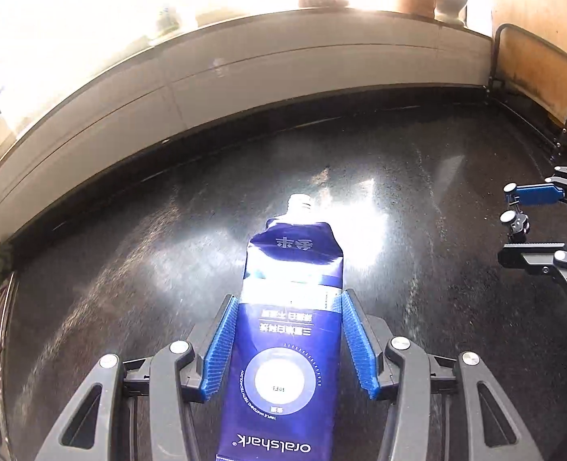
### For this image, determine the depth of the surface at (179, 233).
A. 25 centimeters B. 53 centimeters C. 112 centimeters D. 12 centimeters
A

### Tell me how far into the scene the surface at (459, 91) sits, measured from the camera.
A. 35 centimeters B. 54 centimeters
A

### Let me know the depth of the surface at (354, 419).
A. 26 centimeters B. 12 centimeters C. 53 centimeters
B

### the depth at the surface at (486, 328)?
A. 7 centimeters B. 3 centimeters C. 14 centimeters
C

### depth check: the surface at (250, 67) beyond the surface at (253, 276)?
A. Yes B. No
A

### Estimate the distance between the camera and the surface at (319, 205).
A. 24 centimeters B. 96 centimeters C. 61 centimeters D. 38 centimeters
A

